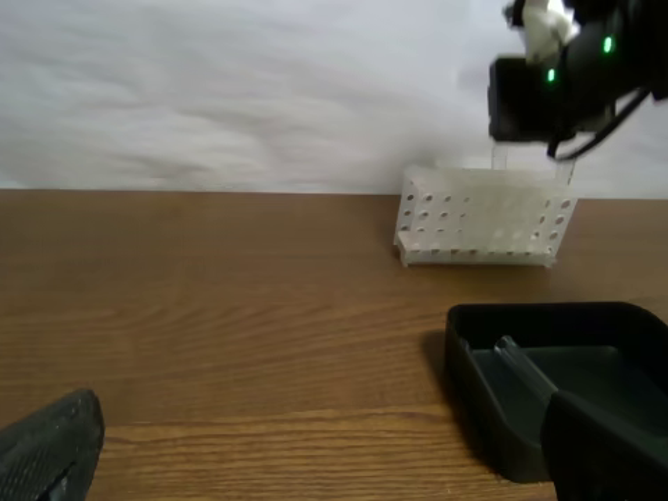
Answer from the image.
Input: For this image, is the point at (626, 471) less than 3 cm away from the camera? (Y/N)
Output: N.
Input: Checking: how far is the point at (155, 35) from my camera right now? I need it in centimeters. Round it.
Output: About 51 cm.
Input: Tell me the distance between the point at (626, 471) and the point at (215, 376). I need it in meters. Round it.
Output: About 0.30 m.
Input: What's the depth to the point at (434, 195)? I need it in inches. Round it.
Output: About 18 in.
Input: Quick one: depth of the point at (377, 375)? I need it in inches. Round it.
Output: About 14 in.
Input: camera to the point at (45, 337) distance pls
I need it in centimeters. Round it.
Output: About 35 cm.
